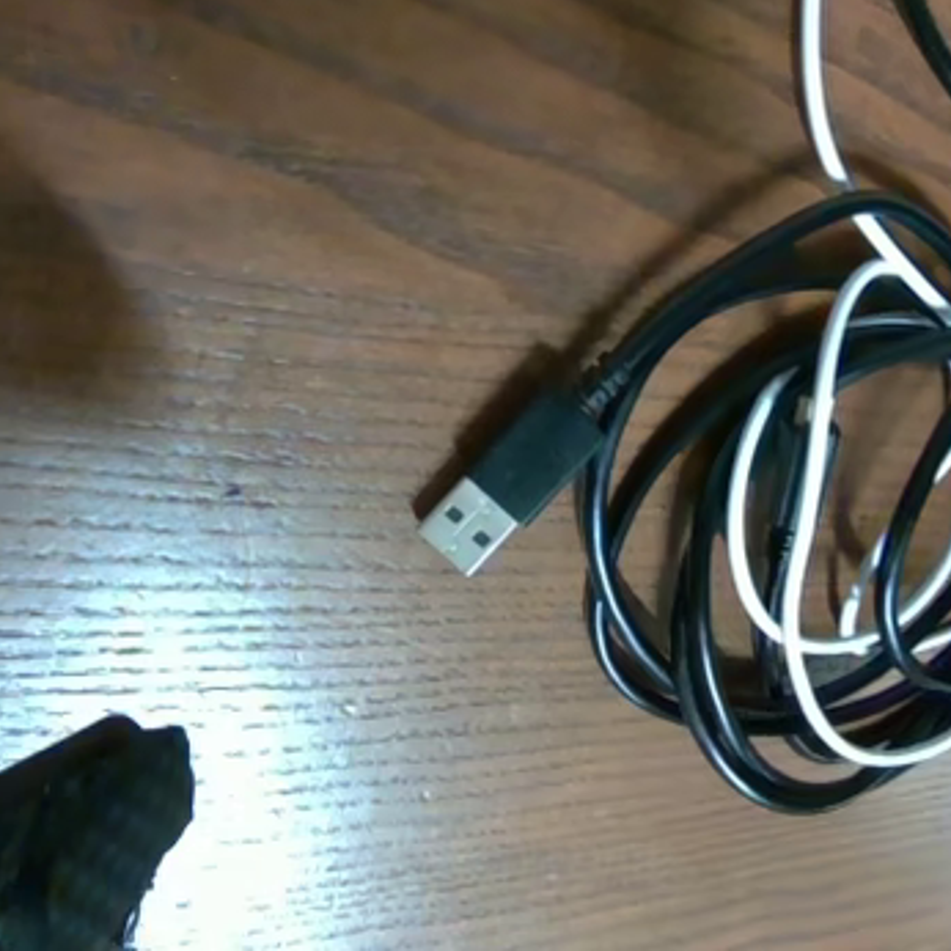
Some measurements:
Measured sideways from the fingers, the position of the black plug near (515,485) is 1.3 cm left.
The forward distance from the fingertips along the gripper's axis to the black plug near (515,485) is 6.1 cm.
